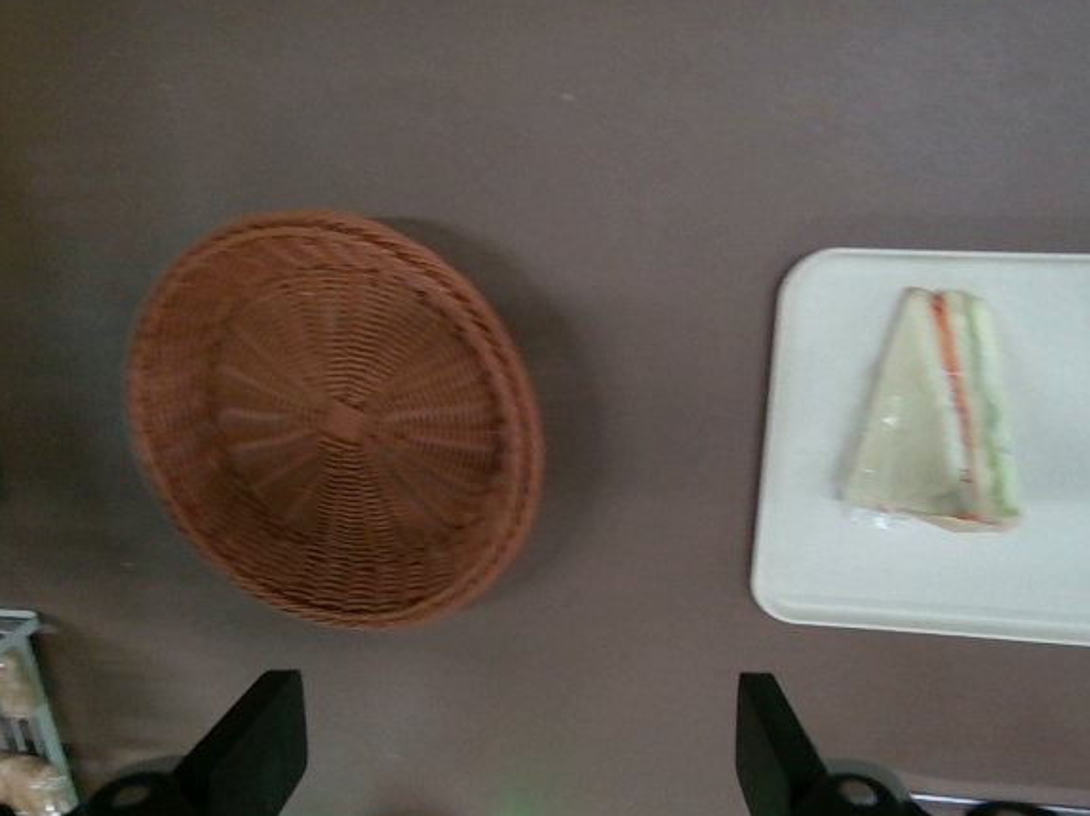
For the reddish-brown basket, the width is 29 cm.
